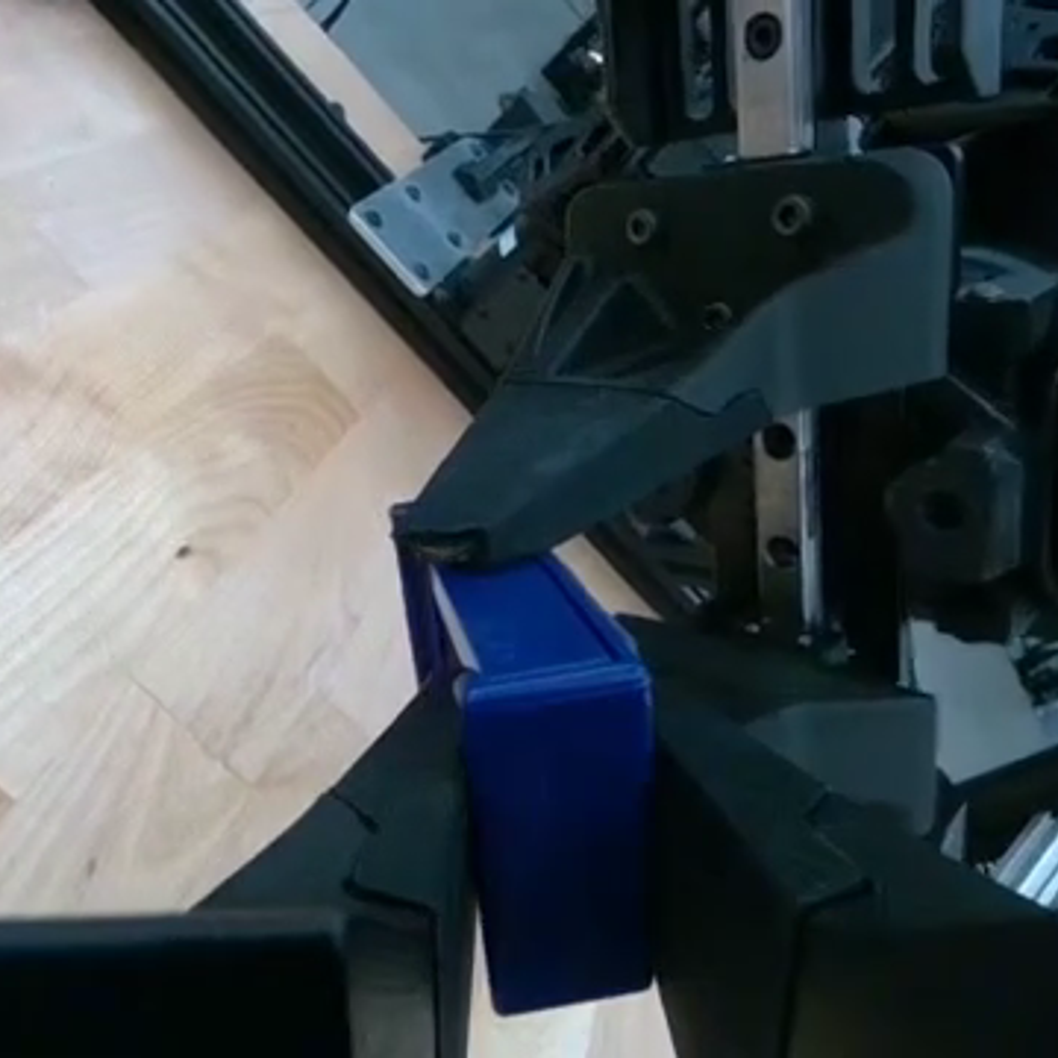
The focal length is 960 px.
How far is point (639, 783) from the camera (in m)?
0.084
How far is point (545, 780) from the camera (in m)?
0.083
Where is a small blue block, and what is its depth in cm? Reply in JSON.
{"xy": [512, 627], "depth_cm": 9.3}
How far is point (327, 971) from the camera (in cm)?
3.5
